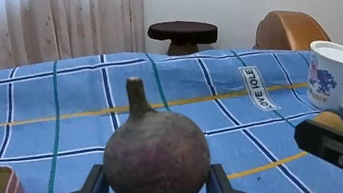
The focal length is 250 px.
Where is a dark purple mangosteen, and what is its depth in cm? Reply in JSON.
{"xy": [158, 169], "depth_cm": 9.1}
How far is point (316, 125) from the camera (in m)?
0.119
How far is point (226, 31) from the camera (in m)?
2.377
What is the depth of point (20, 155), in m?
0.264
